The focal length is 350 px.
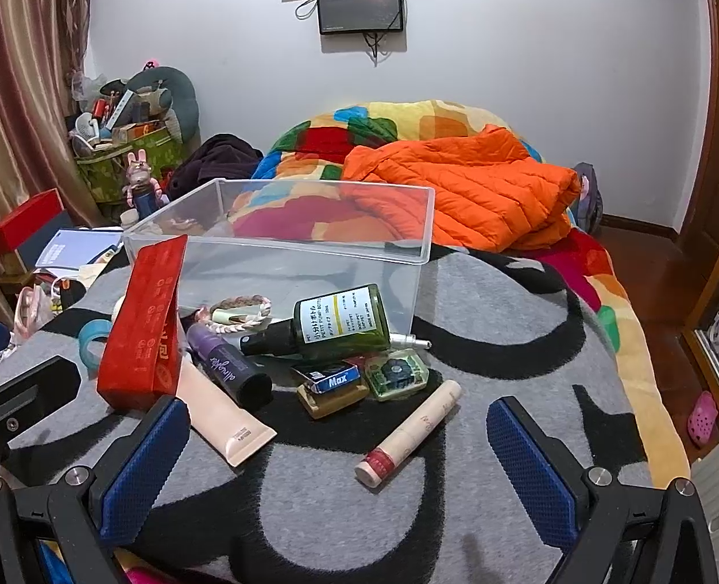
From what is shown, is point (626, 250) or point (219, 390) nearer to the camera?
point (219, 390)

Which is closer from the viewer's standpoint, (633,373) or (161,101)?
(633,373)

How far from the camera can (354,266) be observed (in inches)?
9.05

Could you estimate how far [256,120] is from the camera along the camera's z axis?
1728 millimetres

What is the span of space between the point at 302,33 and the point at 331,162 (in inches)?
44.51

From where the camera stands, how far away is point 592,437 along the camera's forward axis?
0.180 meters

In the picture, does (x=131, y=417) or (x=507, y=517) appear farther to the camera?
(x=131, y=417)

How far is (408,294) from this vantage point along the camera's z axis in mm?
237

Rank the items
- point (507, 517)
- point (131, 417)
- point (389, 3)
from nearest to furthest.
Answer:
point (507, 517) → point (131, 417) → point (389, 3)

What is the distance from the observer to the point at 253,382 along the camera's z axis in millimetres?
198

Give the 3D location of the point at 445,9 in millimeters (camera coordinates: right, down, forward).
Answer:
(439, -1353, 1265)

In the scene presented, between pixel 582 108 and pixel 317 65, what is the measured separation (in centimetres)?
140.8

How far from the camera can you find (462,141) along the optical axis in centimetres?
67.4

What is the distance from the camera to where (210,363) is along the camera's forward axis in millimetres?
212

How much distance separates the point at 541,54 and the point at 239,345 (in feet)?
6.313

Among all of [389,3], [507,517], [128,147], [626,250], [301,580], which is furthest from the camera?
[626,250]

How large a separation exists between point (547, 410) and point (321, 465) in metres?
0.149

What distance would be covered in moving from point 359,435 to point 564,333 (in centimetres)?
19.3

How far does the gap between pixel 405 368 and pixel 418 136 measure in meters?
0.850

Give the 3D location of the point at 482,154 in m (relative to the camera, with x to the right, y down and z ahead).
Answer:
(0.262, -0.290, 0.682)

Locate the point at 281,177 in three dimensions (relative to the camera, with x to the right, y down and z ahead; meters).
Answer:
(-0.190, -0.286, 0.835)

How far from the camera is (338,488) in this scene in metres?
0.163

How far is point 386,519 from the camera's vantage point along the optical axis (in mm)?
148
